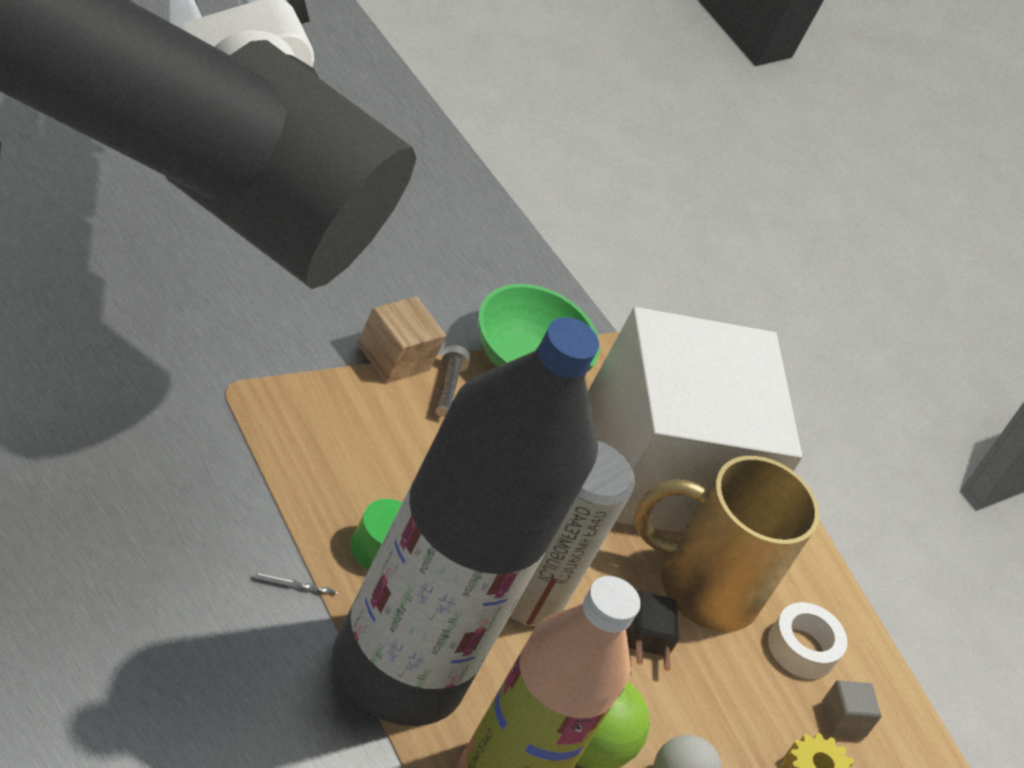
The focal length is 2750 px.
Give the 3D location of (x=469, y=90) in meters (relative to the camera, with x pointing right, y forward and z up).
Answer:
(-0.055, 3.540, 0.377)

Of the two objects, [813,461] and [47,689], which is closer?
[47,689]

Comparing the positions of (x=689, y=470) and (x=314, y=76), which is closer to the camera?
(x=314, y=76)

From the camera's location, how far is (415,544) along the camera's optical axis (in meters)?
1.590

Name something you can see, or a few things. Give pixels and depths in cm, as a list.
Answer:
- box (690, 405): 182.3 cm
- bottle (559, 685): 157.4 cm

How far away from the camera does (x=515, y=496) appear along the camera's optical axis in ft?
5.025

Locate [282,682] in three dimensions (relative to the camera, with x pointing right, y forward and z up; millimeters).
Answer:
(-140, 1678, -182)

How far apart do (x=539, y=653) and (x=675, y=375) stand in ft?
1.038

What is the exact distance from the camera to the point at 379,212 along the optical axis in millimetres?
1706

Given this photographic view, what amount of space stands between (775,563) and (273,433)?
13.35 inches

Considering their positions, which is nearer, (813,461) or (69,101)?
(69,101)

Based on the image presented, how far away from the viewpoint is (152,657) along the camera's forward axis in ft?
5.438

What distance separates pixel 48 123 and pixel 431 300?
29.6 cm

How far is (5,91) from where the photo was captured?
1.583 m

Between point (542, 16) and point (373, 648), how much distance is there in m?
2.149

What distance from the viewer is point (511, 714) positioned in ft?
5.285

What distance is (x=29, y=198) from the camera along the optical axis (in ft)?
6.164

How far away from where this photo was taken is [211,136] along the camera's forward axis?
1.617 m
